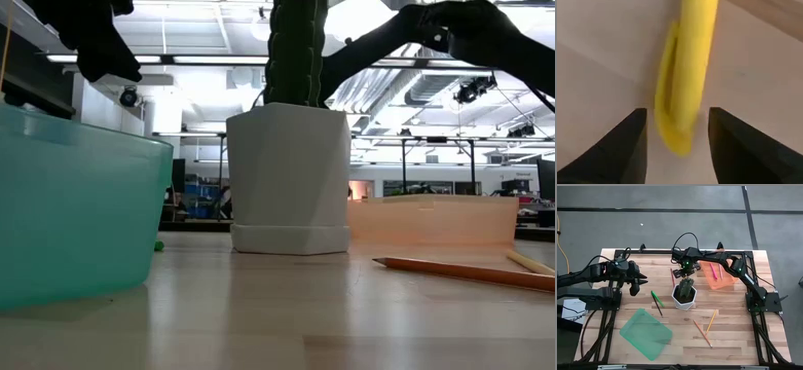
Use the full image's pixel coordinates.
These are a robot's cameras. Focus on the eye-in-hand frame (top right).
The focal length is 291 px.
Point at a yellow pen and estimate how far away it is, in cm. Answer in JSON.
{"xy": [692, 34], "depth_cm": 9.6}
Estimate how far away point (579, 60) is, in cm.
11.4
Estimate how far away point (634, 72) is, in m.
0.113
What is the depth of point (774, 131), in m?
0.114
